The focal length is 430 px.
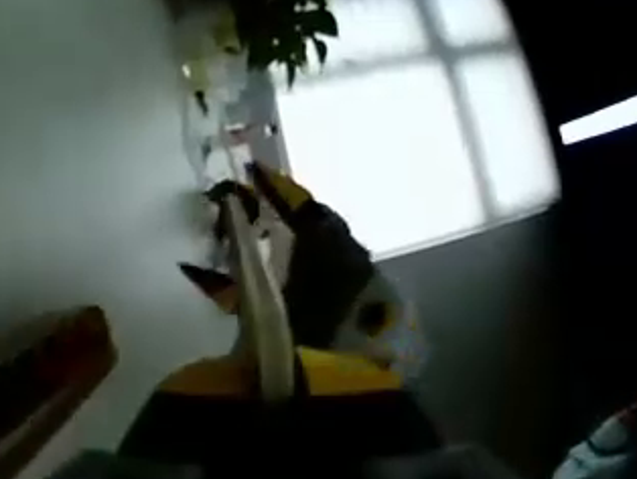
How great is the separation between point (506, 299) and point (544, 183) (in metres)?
0.857

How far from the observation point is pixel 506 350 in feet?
9.162

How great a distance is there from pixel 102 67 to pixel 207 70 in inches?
18.02

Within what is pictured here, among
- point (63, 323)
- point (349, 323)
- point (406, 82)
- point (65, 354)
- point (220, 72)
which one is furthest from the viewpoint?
point (406, 82)

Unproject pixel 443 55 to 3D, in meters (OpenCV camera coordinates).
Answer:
(0.866, -1.198, 2.584)

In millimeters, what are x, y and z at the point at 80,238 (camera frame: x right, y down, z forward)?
(-184, 5, 295)

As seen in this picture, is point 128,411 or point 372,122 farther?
point 372,122

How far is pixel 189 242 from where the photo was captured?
638 millimetres

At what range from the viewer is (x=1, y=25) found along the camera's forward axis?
0.649 ft

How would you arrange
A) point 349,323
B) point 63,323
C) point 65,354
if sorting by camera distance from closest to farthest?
point 65,354, point 63,323, point 349,323

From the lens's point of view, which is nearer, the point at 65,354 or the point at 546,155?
the point at 65,354

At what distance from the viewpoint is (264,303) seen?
11.1 cm

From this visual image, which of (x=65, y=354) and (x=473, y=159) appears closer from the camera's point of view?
(x=65, y=354)

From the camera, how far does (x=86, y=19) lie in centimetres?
34.4

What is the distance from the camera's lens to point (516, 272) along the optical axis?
2749mm

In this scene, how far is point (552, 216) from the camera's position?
2748 mm

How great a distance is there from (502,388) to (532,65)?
235.7 cm

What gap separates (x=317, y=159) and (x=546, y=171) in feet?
5.483

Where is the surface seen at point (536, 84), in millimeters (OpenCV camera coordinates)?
(1624, -1053, 2664)

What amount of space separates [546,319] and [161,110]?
3048mm

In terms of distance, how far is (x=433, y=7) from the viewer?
2.547m

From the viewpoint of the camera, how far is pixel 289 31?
2.757 feet

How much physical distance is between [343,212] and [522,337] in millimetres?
1625
